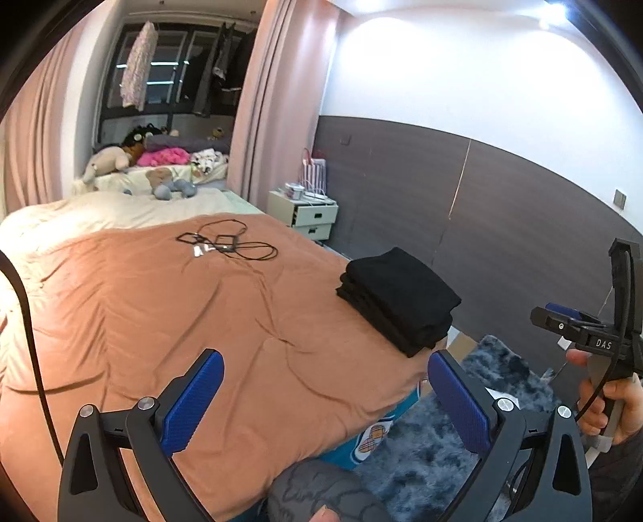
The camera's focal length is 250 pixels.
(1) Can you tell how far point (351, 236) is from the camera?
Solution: Around 1956 millimetres.
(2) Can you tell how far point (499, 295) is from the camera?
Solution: Around 1206 millimetres.
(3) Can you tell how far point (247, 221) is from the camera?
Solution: Around 1118 millimetres.
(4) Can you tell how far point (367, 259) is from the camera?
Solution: Around 747 millimetres.
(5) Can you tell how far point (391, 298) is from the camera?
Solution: Around 628 millimetres.
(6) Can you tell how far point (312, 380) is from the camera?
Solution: Around 464 millimetres.
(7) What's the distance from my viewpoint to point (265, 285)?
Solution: Somewhere near 727 millimetres.
